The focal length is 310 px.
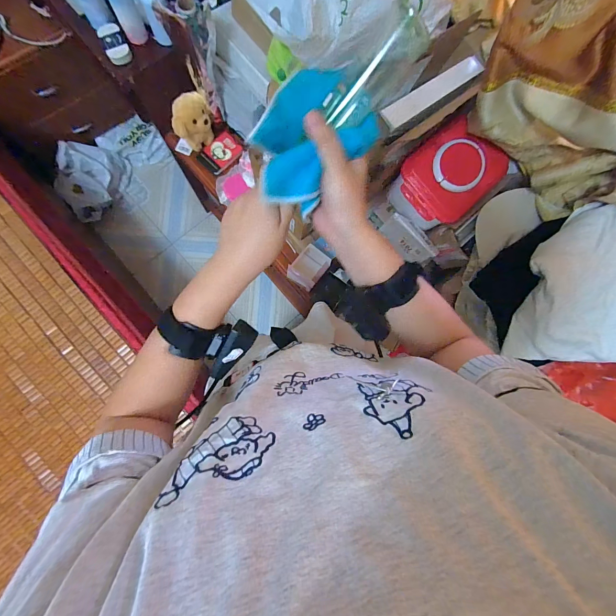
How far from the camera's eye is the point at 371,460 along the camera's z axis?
194mm

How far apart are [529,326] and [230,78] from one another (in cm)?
82.9

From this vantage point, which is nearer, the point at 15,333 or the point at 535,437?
the point at 535,437

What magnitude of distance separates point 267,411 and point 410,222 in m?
0.563

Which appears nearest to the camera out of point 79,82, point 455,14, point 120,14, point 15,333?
point 455,14

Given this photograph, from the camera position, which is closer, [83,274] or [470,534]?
[470,534]

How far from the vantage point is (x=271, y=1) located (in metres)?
0.537

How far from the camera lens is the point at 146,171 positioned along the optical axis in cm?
140.2

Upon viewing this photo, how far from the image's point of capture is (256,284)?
55.41 inches

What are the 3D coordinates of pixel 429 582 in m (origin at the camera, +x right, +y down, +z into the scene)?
(0.051, 0.115, 0.131)

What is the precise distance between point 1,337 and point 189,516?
0.974 metres

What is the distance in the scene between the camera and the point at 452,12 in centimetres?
50.2

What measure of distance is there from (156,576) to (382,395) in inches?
6.77

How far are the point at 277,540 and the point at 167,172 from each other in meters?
1.582

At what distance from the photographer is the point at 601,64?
1.158 feet

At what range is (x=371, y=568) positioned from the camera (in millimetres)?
141

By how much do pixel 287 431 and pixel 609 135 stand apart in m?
0.547

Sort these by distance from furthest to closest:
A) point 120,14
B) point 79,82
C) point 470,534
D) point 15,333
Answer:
1. point 79,82
2. point 15,333
3. point 120,14
4. point 470,534

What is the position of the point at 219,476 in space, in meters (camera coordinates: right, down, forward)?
(-0.056, 0.107, 0.199)

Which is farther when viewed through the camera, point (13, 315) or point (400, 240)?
point (13, 315)

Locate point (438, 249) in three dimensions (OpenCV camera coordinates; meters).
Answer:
(0.286, -0.128, 0.665)

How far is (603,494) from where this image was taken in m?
0.148

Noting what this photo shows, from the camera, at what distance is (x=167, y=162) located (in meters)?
1.417
